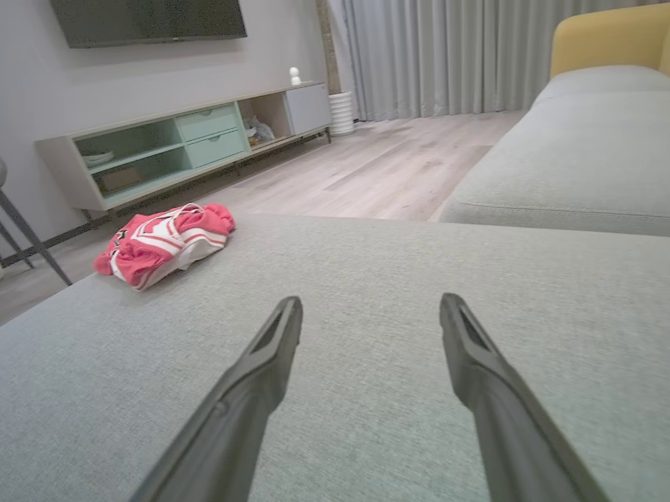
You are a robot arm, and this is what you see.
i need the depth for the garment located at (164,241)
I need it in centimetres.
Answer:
Approximately 38.6 cm.
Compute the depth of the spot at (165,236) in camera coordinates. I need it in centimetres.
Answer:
Its depth is about 38.9 cm.
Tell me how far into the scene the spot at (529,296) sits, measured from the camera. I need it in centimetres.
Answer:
24.0 cm.
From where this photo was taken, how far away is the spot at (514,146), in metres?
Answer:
I'd say 0.711 m.
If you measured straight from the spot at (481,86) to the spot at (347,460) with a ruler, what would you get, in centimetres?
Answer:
They're about 377.6 cm apart.
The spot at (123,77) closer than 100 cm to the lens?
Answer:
no
